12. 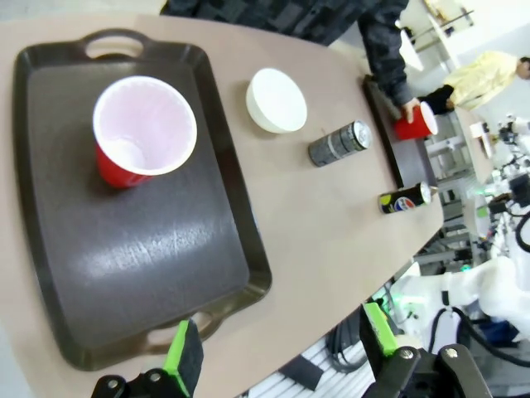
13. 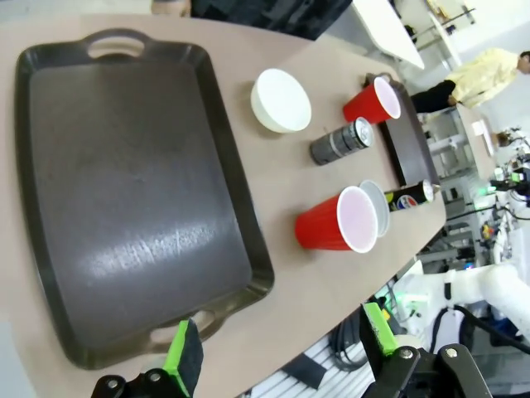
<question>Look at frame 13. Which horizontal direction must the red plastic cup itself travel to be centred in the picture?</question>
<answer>left</answer>
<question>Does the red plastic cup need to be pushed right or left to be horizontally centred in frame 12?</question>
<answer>right</answer>
